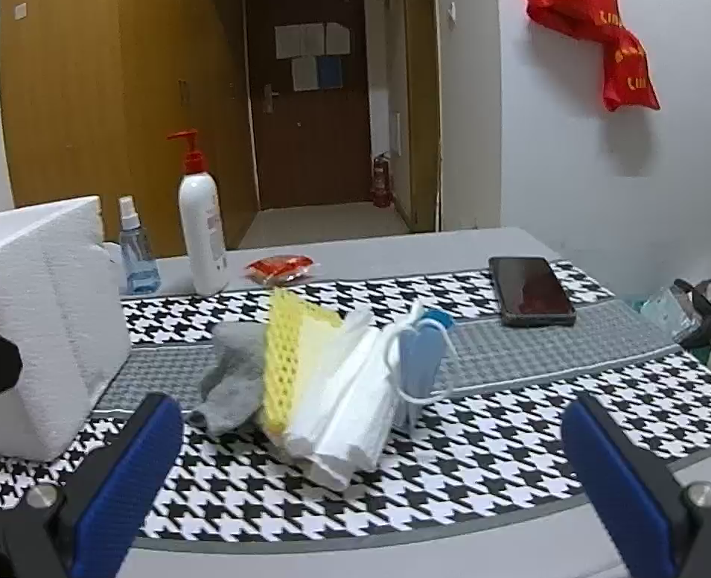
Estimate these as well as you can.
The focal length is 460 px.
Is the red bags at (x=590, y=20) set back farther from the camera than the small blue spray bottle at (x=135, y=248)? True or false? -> true
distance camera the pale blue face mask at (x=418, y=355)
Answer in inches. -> roughly 10.7 in
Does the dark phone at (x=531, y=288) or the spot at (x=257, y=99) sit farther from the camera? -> the spot at (x=257, y=99)
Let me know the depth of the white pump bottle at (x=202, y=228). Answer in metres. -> roughly 0.514 m
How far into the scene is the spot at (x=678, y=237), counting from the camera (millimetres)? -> roughly 1545 mm
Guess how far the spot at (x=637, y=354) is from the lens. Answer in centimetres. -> roughly 35.7 cm
